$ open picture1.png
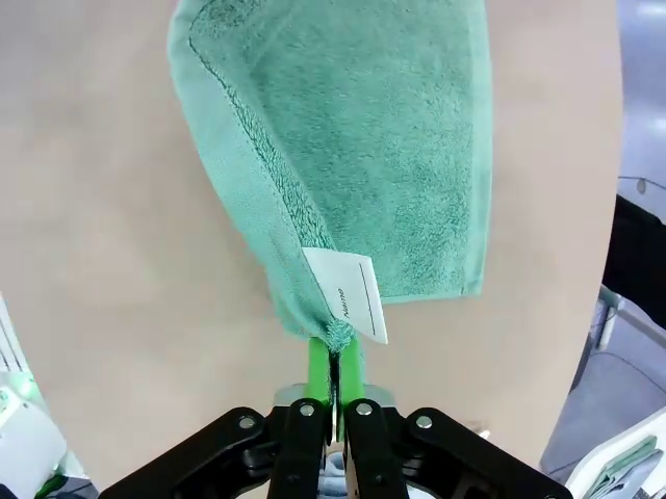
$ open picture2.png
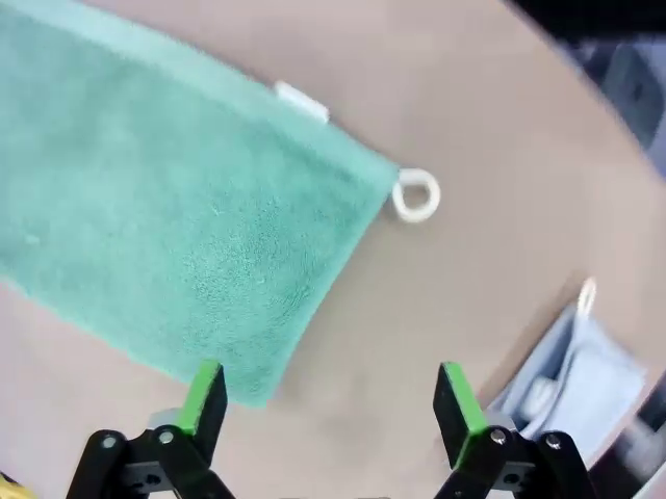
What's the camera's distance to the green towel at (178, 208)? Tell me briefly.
Roughly 196 millimeters.
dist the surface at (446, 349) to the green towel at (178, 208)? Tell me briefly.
Approximately 194 millimeters.
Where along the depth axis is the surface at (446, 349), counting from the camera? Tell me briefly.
That's 248 millimeters.
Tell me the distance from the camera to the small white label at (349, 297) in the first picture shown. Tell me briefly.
I'd say 132 millimeters.
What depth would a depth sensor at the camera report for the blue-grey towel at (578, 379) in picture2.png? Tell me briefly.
It's roughly 234 millimeters from the lens.
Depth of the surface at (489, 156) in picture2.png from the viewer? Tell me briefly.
212 millimeters, roughly.
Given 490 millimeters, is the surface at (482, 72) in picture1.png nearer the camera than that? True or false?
True
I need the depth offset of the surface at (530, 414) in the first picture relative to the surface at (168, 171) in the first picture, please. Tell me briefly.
Roughly 143 millimeters farther from the camera.
